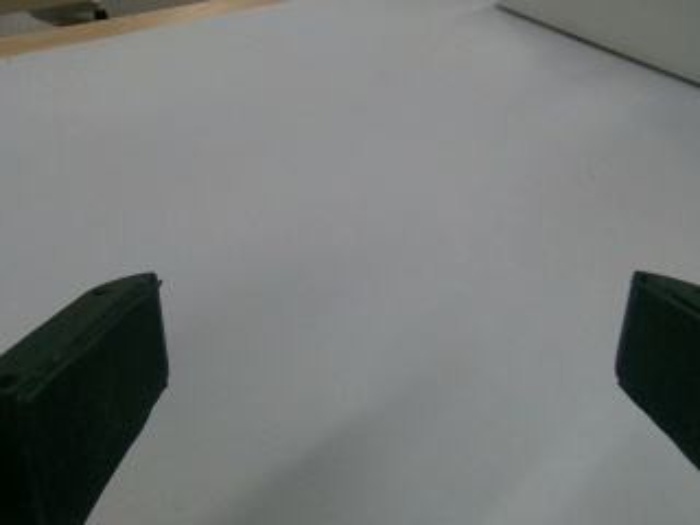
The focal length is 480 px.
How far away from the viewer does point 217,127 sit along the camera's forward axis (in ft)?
0.896

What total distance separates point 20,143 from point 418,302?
9.00 inches

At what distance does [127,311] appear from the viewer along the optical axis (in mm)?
79

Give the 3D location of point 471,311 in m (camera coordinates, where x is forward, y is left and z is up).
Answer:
(0.189, -0.048, -0.019)

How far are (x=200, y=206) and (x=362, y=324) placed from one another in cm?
10.0

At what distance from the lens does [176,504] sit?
0.133 m

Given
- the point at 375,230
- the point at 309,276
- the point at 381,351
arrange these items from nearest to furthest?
the point at 381,351 < the point at 309,276 < the point at 375,230

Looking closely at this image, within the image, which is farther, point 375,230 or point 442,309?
point 375,230

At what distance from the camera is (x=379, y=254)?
208 millimetres

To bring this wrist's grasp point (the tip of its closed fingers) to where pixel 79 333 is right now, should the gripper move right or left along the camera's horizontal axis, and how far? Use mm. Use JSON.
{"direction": "left", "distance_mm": 47}

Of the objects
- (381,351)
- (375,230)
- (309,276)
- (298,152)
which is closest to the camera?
(381,351)

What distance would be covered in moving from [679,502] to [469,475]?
63mm

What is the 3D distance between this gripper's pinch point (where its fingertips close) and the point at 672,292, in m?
0.058

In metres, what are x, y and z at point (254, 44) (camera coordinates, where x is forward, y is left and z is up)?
(0.357, 0.072, 0.165)

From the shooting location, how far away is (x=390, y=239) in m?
0.216

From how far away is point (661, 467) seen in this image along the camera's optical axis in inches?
5.89

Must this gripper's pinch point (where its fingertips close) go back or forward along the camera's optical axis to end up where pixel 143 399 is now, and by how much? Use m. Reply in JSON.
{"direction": "back", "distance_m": 0.031}

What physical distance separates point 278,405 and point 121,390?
0.280 ft

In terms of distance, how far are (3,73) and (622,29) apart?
0.444 meters

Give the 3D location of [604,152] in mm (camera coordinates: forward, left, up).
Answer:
(279, -149, 65)

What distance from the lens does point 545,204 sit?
0.241 m

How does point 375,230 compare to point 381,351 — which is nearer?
point 381,351

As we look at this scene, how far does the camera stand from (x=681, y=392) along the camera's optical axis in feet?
0.253

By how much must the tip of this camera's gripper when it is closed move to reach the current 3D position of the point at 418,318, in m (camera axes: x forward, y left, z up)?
(0.071, -0.019, -0.014)

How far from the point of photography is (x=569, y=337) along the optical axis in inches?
7.20

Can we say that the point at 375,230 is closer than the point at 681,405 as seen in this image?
No

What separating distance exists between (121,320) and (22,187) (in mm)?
198
